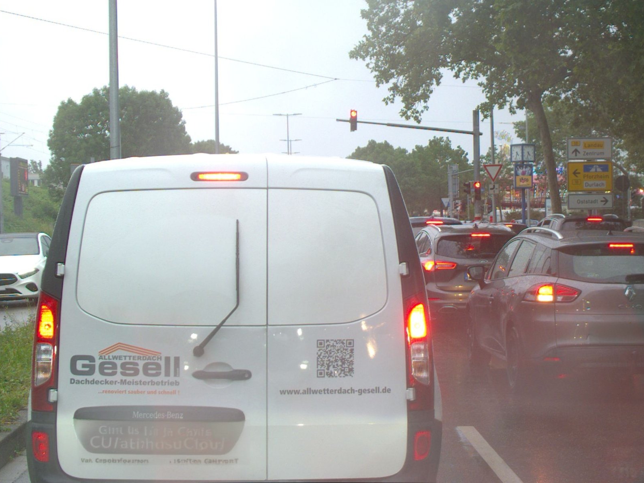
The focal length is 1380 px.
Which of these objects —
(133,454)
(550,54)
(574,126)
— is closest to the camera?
(133,454)

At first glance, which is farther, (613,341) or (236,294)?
(613,341)

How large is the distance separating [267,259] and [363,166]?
1.80ft

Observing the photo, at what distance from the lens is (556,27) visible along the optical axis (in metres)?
35.6

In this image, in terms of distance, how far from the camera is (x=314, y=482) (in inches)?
216

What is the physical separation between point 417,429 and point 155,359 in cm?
108

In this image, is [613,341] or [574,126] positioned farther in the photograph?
[574,126]

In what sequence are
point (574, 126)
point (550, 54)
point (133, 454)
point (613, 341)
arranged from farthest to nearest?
point (574, 126) > point (550, 54) > point (613, 341) > point (133, 454)

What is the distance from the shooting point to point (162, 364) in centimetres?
549

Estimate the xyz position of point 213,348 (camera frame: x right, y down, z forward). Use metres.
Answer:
(-0.43, 0.42, 5.50)

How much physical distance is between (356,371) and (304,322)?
29cm

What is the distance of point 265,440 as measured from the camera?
17.9 ft

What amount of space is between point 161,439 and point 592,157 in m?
39.3

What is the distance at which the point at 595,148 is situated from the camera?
4355 cm

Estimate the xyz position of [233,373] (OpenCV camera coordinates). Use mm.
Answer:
(-351, 520, 5483)

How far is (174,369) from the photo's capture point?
5.48 m

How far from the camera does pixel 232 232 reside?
5525 millimetres

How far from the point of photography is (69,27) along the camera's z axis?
221 inches

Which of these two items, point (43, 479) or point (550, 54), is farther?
point (550, 54)

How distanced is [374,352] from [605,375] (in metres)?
6.56

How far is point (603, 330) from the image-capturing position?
11.4 metres

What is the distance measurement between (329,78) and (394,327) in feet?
3.35

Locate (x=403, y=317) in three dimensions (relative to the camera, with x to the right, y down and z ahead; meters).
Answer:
(0.33, 0.30, 5.55)
